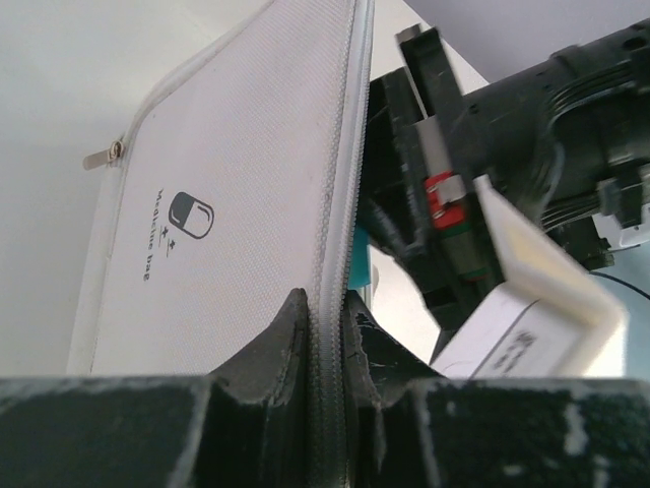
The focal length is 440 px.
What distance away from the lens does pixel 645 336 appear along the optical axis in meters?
0.716

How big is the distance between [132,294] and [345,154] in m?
0.191

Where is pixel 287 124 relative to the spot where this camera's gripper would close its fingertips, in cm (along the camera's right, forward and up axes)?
(-1.5, 1.9, 6.4)

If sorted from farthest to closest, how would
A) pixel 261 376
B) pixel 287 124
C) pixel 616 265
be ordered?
pixel 616 265 → pixel 287 124 → pixel 261 376

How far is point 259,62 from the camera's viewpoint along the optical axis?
8.02 inches

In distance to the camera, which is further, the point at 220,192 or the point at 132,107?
the point at 132,107

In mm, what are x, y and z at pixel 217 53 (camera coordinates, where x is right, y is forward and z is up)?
(-62, 255, 110)

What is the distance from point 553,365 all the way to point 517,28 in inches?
29.42

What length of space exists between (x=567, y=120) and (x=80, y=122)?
1.306ft

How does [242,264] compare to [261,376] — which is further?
[242,264]

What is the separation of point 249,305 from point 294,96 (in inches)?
3.23

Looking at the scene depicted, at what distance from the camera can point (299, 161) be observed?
0.511 feet

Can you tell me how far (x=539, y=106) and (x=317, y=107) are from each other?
0.075m

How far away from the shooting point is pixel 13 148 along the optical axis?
1.195ft

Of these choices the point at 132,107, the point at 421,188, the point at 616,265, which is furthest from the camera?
the point at 616,265

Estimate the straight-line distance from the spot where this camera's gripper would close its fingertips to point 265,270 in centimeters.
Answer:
2.5

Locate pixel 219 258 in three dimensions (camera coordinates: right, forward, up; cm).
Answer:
(-4.5, 18.9, -0.6)

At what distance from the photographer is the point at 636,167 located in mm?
142

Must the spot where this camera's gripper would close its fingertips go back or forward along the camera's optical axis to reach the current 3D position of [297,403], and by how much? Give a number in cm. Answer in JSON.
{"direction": "back", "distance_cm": 6.2}

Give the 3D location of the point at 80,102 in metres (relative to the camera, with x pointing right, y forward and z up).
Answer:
(-0.222, 0.401, 0.129)

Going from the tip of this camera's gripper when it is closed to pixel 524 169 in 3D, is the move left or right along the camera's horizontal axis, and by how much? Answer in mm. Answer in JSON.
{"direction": "right", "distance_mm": 65}

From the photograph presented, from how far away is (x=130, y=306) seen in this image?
266mm

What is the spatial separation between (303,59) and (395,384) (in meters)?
0.139

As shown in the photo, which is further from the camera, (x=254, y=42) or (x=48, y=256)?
(x=48, y=256)

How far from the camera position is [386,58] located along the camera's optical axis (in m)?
0.614

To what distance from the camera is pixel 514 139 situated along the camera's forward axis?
0.145m

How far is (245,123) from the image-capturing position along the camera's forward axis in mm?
198
